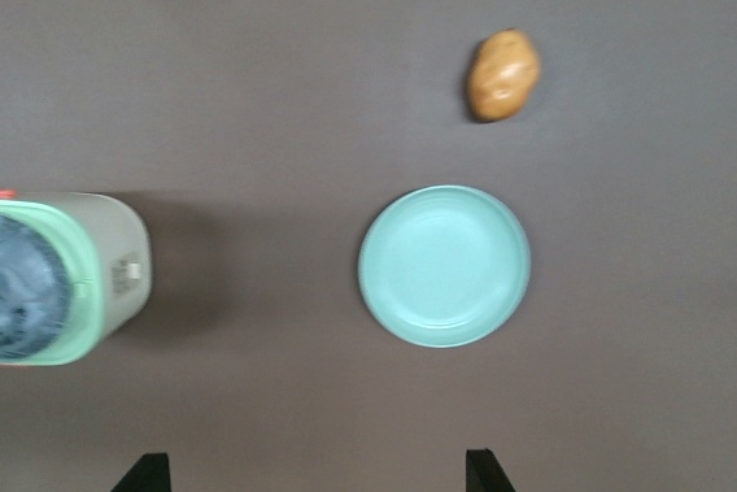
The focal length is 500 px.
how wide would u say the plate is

206 mm wide.

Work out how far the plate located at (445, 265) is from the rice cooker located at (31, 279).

Just about 434 mm.

